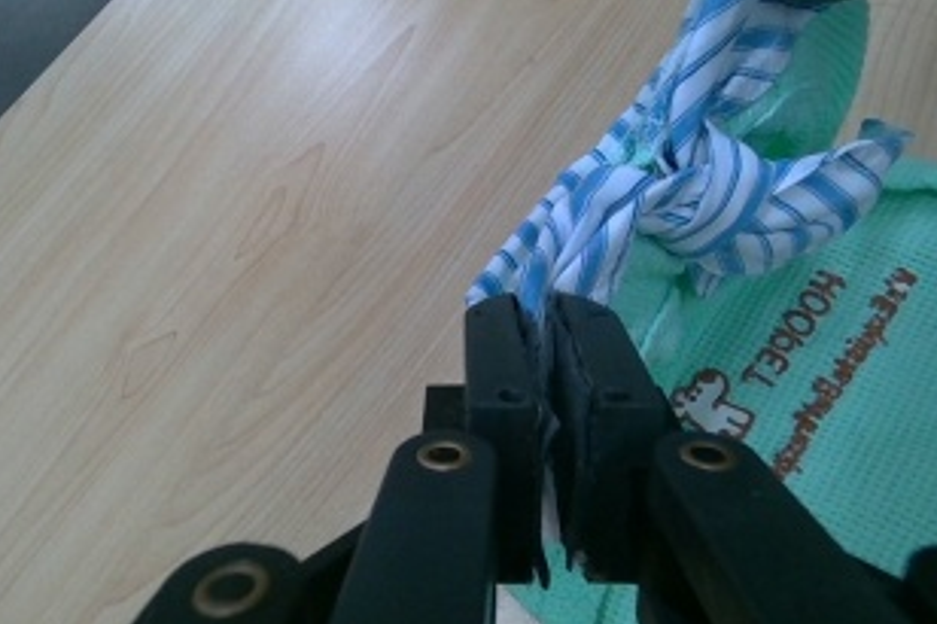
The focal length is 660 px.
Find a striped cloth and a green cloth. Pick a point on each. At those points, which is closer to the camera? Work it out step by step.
Striped cloth: at (740, 211), depth ≈ 10.6 cm
Green cloth: at (908, 354), depth ≈ 19.3 cm
Compare the depths: 10.6 < 19.3
Closer: striped cloth
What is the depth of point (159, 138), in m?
0.307
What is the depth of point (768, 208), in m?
0.112
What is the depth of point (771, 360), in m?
0.201
